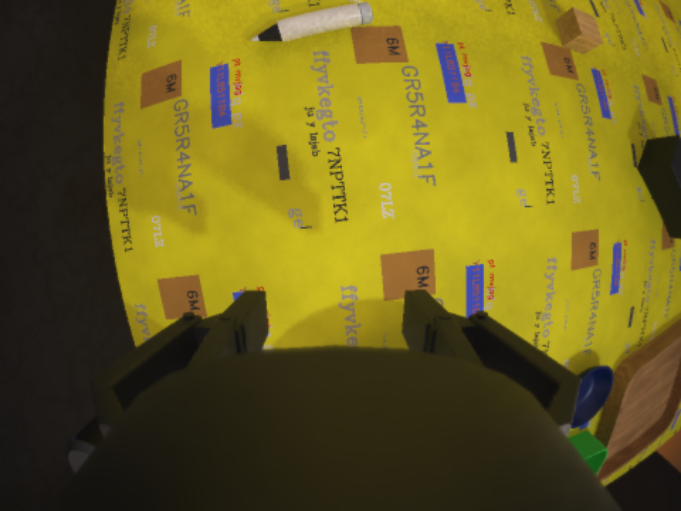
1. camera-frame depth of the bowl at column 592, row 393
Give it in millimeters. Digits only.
235
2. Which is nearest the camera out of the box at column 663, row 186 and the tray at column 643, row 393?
box
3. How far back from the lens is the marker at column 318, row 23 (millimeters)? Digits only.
173
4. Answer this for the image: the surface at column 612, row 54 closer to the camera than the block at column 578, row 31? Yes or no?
No
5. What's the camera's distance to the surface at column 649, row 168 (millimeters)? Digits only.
188
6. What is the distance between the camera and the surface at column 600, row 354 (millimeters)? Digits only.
235
